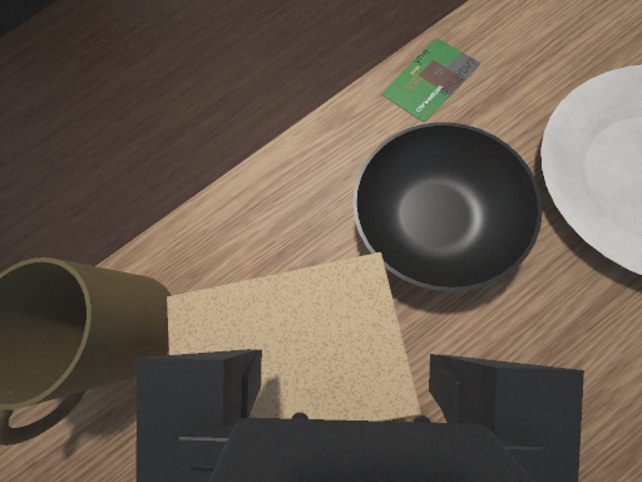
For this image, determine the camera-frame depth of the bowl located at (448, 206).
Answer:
0.254 meters.
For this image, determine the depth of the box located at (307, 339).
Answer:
0.166 meters.
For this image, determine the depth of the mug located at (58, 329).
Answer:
0.245 meters.
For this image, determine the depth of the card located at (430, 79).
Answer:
0.291 meters.
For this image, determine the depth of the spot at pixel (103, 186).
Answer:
1.103 meters.
